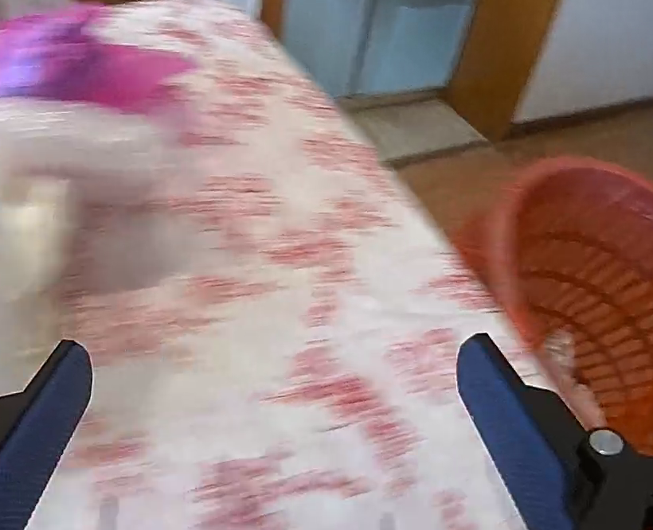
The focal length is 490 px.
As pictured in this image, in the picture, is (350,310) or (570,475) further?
(350,310)

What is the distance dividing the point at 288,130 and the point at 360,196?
0.071m

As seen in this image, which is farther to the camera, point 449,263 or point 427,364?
point 449,263

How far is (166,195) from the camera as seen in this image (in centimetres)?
25.2

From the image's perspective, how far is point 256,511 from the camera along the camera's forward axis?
16.2 centimetres

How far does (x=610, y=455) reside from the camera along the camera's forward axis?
7.1 centimetres

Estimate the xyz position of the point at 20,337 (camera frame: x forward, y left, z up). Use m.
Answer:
(0.147, 0.105, -0.028)

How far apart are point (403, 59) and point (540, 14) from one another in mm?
521

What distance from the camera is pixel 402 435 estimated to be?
19.2cm

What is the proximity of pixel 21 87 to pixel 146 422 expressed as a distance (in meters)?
0.149

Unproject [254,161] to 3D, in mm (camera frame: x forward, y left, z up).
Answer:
(282, 42, 61)

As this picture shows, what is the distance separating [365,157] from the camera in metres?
0.303

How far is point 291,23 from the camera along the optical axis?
1.298 m

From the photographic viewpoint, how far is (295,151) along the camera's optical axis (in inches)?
11.62

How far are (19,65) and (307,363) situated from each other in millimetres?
179

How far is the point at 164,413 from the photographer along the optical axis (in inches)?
7.02

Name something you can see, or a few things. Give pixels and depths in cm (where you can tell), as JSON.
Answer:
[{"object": "floral tablecloth", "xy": [278, 312], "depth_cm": 21.9}, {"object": "orange mesh bin", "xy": [643, 305]}, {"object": "purple wrapper", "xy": [72, 65], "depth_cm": 17.4}]

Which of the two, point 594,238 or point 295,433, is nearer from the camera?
point 295,433
